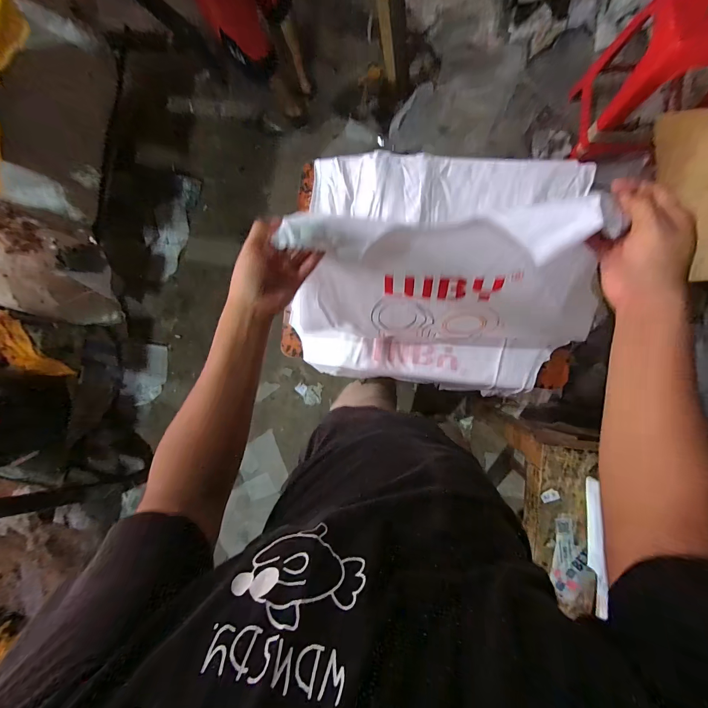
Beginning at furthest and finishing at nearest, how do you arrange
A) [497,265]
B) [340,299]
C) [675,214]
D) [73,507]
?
[73,507] > [340,299] > [497,265] > [675,214]

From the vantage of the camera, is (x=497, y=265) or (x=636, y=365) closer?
(x=636, y=365)

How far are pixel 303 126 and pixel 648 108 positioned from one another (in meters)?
1.349

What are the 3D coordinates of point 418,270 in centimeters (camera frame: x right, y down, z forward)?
(9.7, -12.5, 48.6)

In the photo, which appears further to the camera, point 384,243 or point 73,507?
point 73,507

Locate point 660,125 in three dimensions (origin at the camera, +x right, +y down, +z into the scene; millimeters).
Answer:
(802, -598, 846)

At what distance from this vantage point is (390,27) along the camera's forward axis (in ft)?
3.773

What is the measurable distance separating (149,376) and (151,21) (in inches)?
65.26

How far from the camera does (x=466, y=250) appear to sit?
17.45 inches

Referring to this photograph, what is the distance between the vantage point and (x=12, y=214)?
140.3cm

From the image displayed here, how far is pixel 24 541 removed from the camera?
1458 mm

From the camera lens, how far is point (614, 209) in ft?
1.181

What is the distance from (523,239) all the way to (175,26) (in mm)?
2179

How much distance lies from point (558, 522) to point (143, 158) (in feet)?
6.754

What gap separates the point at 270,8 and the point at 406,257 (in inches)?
55.93

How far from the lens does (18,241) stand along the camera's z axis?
4.778 feet

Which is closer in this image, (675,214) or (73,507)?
(675,214)

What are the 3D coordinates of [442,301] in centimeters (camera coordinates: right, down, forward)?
(14.4, -8.5, 52.9)

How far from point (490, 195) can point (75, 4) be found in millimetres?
1811

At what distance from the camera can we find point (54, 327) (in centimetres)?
139.9

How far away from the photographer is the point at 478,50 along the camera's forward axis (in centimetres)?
144.4

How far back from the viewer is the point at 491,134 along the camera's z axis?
1.367 metres

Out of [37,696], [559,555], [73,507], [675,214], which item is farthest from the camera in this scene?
[73,507]
